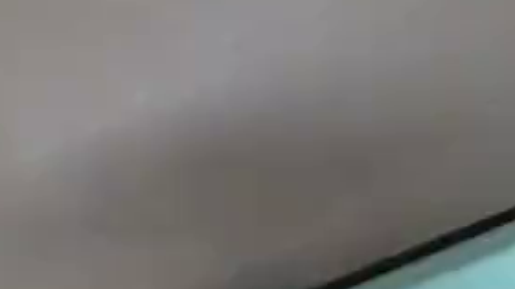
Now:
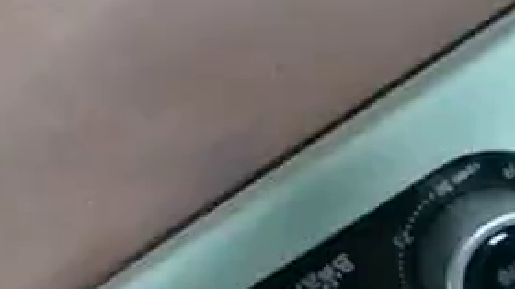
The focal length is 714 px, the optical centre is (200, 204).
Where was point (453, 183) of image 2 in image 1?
out of view
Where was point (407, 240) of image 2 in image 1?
out of view
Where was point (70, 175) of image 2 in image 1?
[127, 269]
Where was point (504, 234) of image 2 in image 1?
out of view
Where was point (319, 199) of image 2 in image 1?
out of view
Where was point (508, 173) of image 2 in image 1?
out of view
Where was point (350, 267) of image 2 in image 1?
out of view
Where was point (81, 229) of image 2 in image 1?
out of view
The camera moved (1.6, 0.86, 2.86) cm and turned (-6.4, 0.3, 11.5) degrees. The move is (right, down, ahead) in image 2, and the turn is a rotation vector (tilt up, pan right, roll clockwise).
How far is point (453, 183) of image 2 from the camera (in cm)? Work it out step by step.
Match in image 1: out of view, so can't triangulate
Estimated depth ≈ 16.7 cm
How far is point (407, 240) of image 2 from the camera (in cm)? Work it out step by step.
Match in image 1: out of view, so can't triangulate
Estimated depth ≈ 17.0 cm
